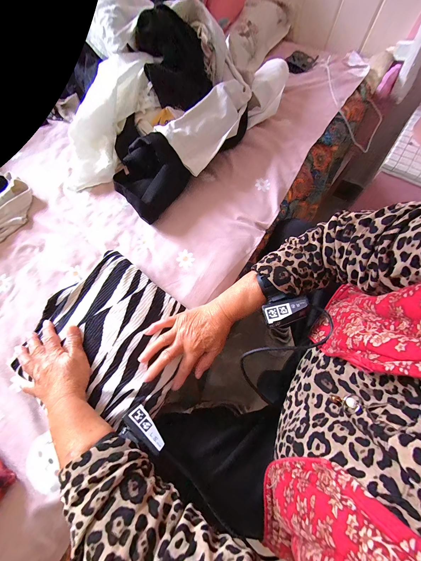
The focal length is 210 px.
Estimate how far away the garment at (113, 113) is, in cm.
49.6
